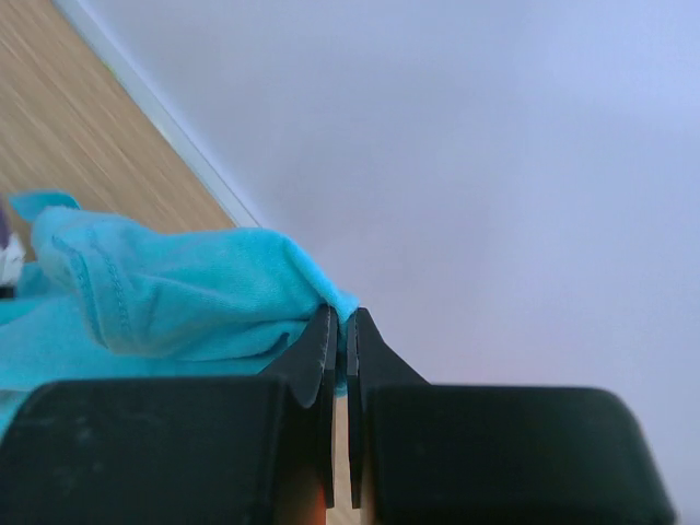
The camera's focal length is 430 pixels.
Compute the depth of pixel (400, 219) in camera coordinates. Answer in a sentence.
Its depth is about 460 mm.
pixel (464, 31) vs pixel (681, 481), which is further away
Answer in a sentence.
I'd go with pixel (681, 481).
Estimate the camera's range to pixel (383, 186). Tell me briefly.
Depth: 448 mm.
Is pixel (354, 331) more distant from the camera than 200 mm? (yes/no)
No.
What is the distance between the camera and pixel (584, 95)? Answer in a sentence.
The depth is 305 mm.
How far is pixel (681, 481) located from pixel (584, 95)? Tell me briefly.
Approximately 432 mm.
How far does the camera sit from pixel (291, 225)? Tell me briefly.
Somewhere near 563 mm.
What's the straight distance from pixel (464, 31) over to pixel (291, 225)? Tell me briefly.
approx 318 mm
